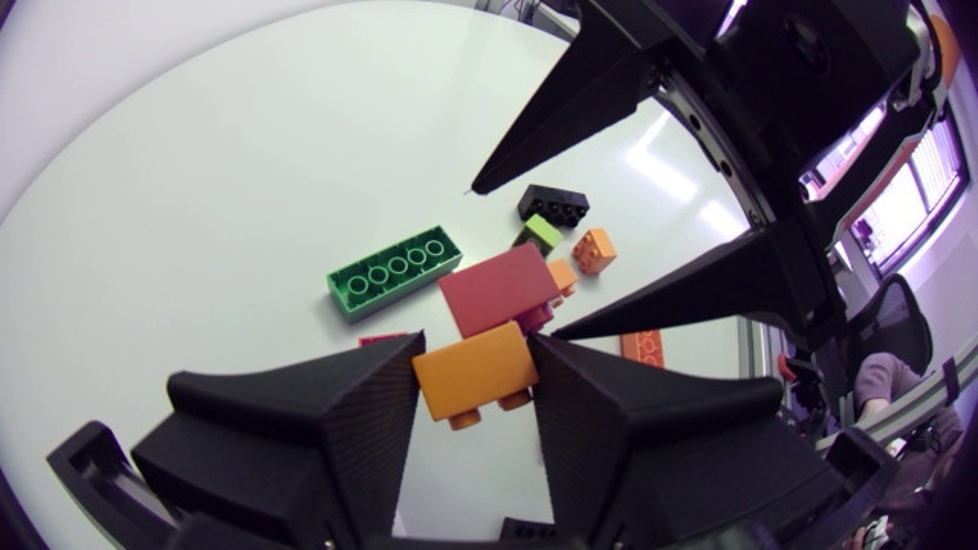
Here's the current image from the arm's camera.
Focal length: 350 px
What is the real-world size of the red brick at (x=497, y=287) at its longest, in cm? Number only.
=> 3.0
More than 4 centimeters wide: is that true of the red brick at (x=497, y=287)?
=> No
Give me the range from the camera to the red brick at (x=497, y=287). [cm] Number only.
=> 9.9
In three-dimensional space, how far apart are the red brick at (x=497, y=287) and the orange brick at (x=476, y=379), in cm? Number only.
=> 2.7
